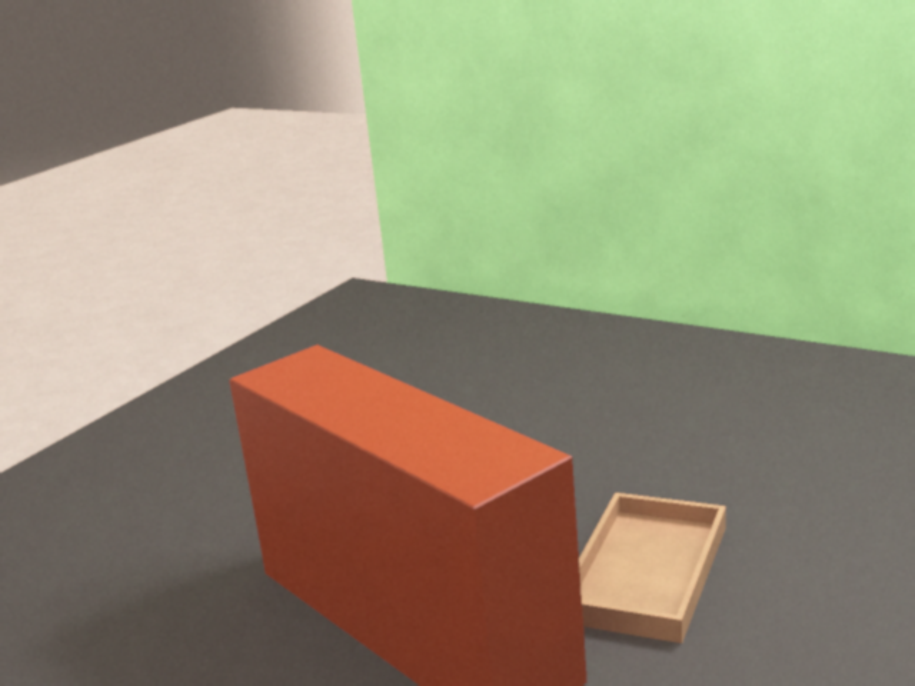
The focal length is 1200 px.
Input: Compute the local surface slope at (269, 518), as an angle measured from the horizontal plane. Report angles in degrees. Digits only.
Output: 90
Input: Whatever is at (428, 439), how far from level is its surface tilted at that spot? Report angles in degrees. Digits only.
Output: 0
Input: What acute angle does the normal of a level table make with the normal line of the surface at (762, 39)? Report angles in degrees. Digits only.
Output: 90
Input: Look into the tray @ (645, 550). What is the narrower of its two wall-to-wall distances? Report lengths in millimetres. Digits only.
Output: 61
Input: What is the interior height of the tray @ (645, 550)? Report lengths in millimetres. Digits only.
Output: 12
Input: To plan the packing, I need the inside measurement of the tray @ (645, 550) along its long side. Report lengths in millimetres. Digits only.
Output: 108
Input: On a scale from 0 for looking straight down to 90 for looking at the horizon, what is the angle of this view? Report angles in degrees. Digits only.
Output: 67
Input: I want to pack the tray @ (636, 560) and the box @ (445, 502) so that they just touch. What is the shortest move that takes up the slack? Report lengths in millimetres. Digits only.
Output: 25
